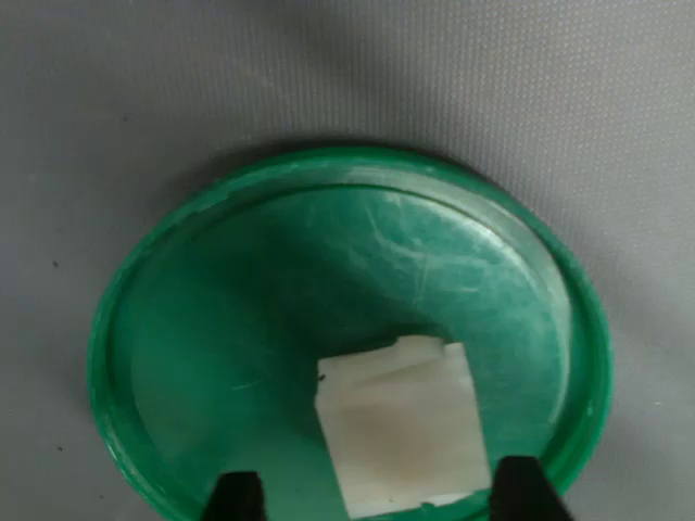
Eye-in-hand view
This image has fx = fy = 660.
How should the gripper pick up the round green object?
Grasp it by its raised rim and keep it level so that nothing resting on it slides off.
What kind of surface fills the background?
A grey, finely textured surface
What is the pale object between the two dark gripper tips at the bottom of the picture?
It looks like a small, roughly square stack of white, folded or layered material.
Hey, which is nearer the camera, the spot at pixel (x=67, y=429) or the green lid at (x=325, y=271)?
green lid at (x=325, y=271)
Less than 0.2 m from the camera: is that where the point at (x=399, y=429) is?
Yep.
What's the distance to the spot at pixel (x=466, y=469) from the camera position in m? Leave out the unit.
0.116
